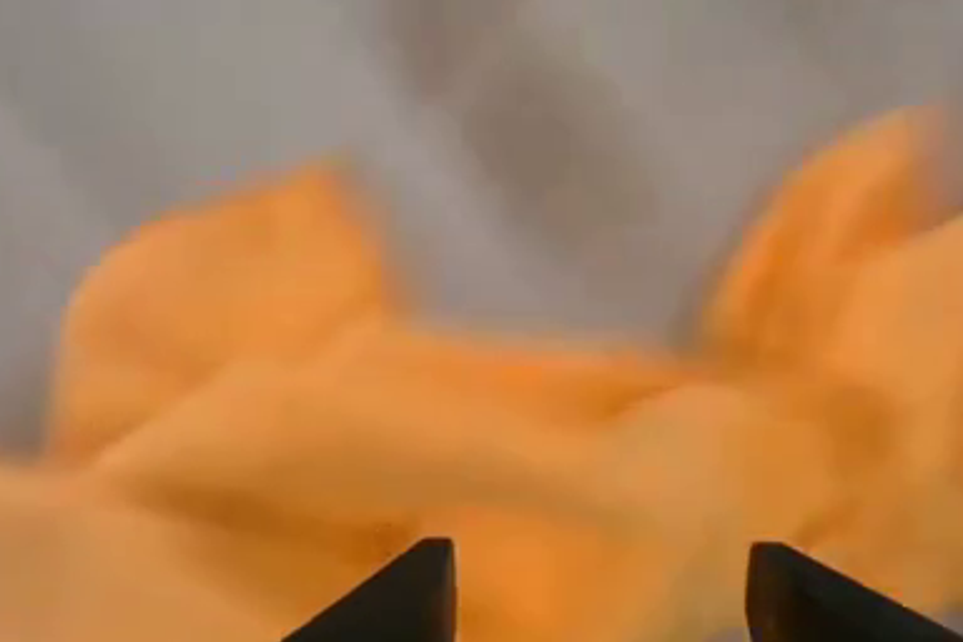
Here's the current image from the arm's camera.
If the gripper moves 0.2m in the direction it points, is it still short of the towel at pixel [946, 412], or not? nope
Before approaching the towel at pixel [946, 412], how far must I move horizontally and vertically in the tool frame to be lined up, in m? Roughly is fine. You'd move 0.11m right and 0.02m down.
